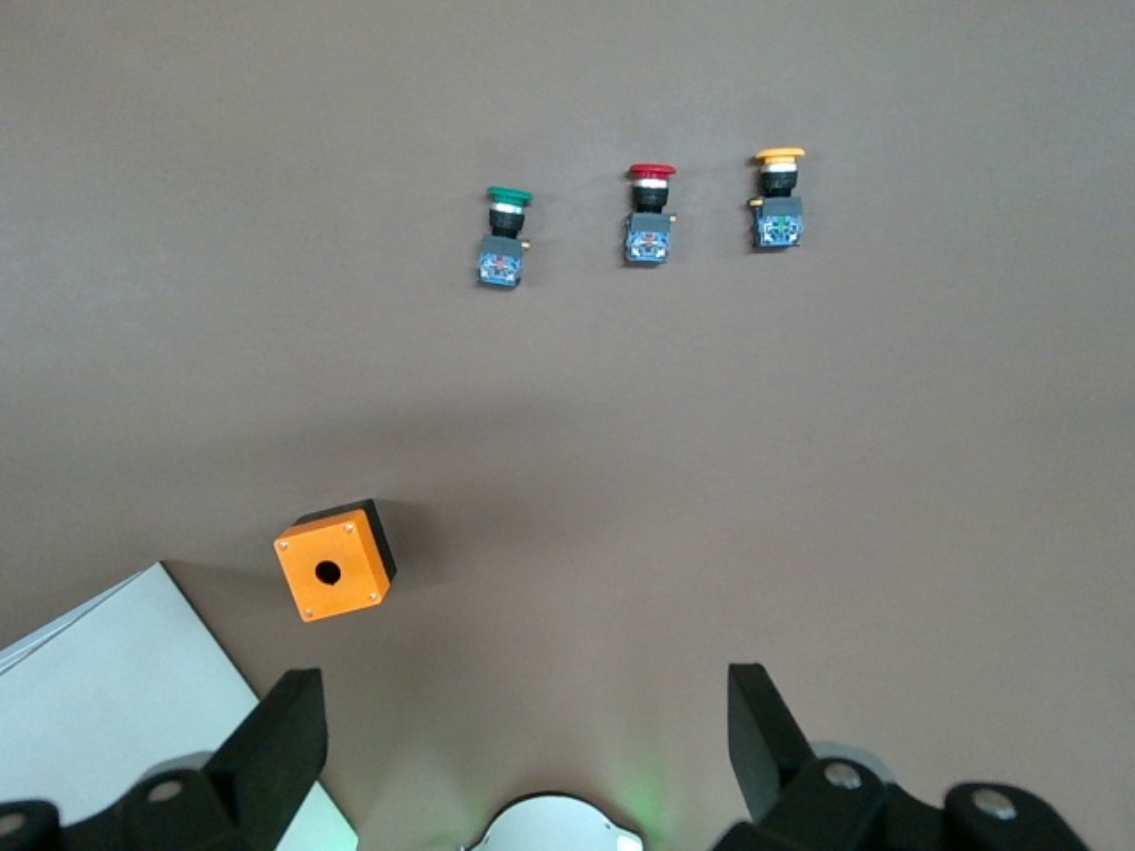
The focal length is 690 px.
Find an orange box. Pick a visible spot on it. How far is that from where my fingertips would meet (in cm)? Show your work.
Where the fingertips would meet: pixel (526, 678), depth: about 16.4 cm
Orange box: pixel (332, 554), depth: about 57.1 cm
Ahead = object depth - fingertip depth = 57.1 - 16.4 = 40.7 cm
Right of the fingertips: about -18.9 cm
Down from the fingertips: about 4.5 cm
Distance = sqrt(ahead^2 + right^2 + down^2) = sqrt(40.7^2 + (-18.9)^2 + 4.5^2) = 45.1 cm
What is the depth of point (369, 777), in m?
0.688
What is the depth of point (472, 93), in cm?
55.5
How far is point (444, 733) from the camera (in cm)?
67.9
